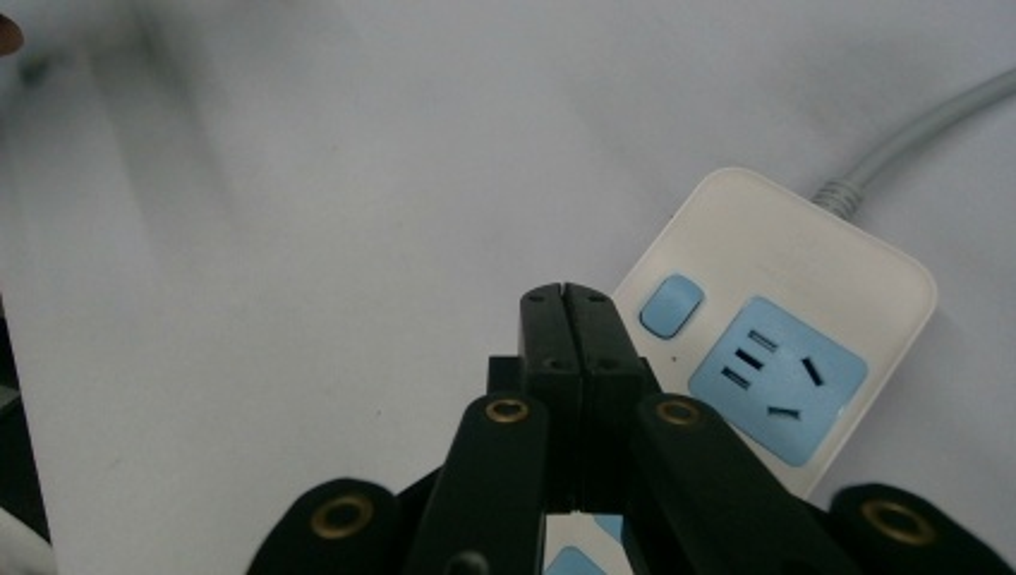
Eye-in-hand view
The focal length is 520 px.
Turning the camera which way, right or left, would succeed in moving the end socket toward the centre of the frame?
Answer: right
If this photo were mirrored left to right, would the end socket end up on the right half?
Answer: no
